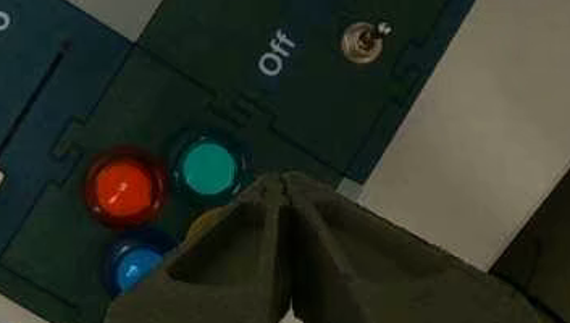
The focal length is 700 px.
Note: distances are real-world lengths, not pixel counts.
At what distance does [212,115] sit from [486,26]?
18.5cm

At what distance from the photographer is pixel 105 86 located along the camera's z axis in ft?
0.882

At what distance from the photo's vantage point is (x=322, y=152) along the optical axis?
0.289 m

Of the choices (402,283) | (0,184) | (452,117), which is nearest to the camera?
(402,283)

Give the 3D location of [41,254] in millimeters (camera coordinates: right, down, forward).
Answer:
(-95, 36, 271)

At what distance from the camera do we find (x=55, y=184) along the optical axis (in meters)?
0.269

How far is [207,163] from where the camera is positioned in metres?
0.272

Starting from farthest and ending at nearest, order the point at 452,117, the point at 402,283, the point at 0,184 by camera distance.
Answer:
the point at 452,117
the point at 0,184
the point at 402,283

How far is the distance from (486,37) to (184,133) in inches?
7.71

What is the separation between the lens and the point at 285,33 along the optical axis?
0.280 m

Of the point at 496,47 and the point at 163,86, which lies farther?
the point at 496,47

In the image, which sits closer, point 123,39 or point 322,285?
point 322,285

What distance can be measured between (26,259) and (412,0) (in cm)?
18.6

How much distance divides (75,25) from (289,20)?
85 millimetres

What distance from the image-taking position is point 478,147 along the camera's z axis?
0.394 m

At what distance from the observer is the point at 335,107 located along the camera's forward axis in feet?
0.945

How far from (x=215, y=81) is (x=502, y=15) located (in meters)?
0.191

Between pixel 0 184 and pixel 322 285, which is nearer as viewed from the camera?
pixel 322 285

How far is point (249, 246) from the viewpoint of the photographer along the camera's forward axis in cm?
10.5

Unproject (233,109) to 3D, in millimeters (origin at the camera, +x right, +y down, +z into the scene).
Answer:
(-21, -21, 280)

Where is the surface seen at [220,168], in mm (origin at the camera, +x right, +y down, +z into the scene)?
(-25, 2, 273)

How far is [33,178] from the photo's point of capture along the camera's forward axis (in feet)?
0.877

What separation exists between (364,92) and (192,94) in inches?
2.77
